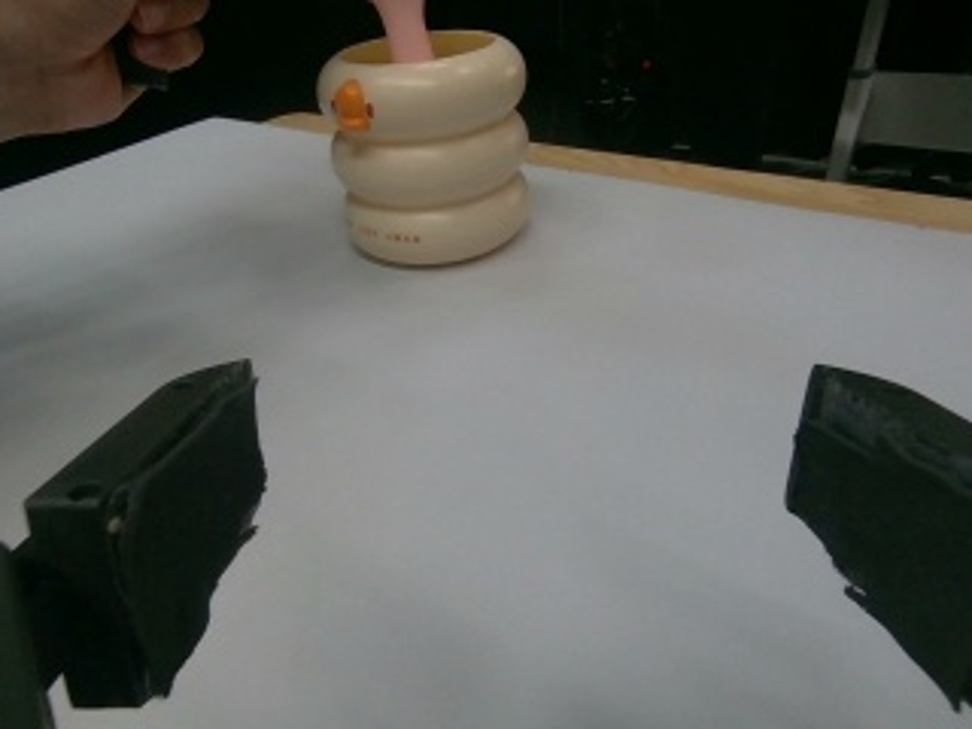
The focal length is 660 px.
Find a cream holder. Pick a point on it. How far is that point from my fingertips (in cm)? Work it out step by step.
Where the fingertips would meet: pixel (509, 402), depth ≈ 11.2 cm
Cream holder: pixel (429, 141), depth ≈ 30.4 cm
Forward = object depth - fingertip depth = 30.4 - 11.2 = 19.2 cm
Right of the fingertips ≈ -2.2 cm
Down from the fingertips ≈ -10.9 cm
Straight-line distance = √(forward² + right² + down²) = √(19.2² + (-2.2)² + (-10.9)²) = 22.2 cm
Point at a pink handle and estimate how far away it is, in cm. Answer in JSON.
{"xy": [408, 31], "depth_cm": 29.6}
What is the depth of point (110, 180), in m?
0.52
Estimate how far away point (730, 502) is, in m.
0.20
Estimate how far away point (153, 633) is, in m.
0.07
